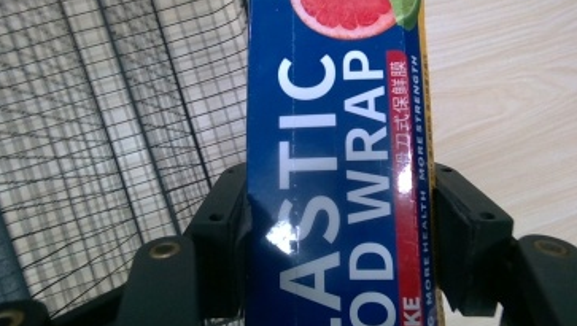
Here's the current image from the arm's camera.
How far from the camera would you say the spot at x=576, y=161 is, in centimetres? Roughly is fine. about 34 centimetres
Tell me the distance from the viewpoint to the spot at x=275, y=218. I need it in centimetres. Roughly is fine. about 8 centimetres
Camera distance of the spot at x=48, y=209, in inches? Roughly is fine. about 13 inches
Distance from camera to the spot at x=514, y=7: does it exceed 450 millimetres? no
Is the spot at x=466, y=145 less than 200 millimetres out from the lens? no
